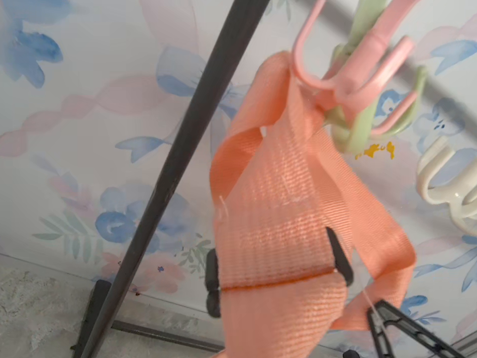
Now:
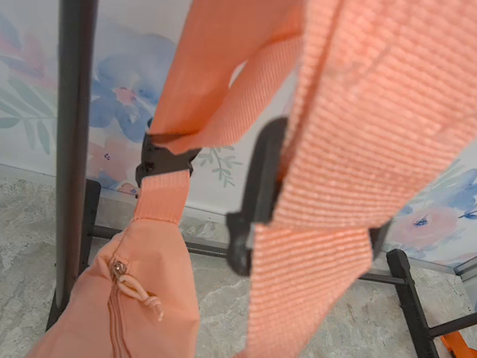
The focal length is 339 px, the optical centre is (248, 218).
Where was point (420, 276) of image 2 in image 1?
out of view
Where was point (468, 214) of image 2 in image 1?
hidden
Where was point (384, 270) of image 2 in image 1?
out of view
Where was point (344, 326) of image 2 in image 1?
out of view
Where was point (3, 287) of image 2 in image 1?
out of view
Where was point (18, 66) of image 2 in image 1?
[72, 203]
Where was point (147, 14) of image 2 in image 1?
hidden
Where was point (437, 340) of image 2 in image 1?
out of view
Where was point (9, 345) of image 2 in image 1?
out of view
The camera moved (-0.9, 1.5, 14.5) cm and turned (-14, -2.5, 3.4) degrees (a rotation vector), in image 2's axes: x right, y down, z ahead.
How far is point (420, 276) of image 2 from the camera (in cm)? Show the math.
Match in image 1: out of view, so can't triangulate
Depth by eye ≈ 70.2 cm
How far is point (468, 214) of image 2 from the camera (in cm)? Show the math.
Match in image 1: hidden, so can't triangulate
Depth by eye ≈ 62.8 cm
